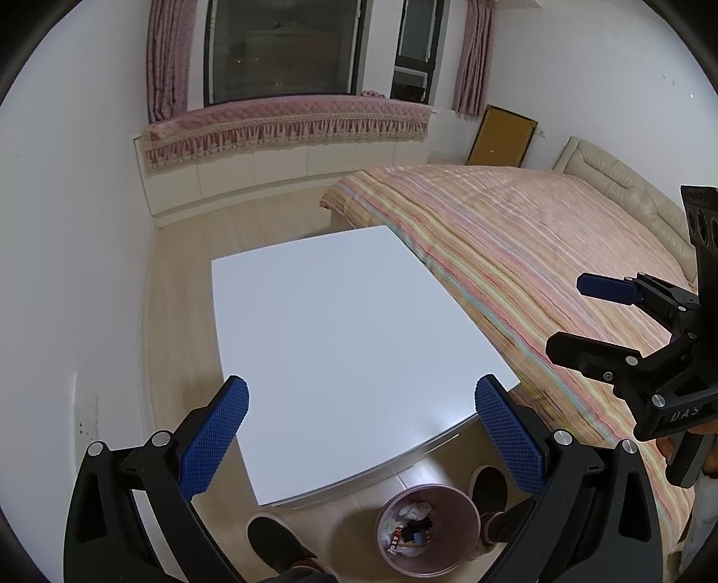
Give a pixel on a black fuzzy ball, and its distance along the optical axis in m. I'd need a view that shows the black fuzzy ball, and this one doesn't.
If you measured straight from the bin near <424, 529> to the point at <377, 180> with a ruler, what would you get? The distance is about 1.115 meters.
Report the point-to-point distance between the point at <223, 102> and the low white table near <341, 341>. Straight line: 2.248 meters.
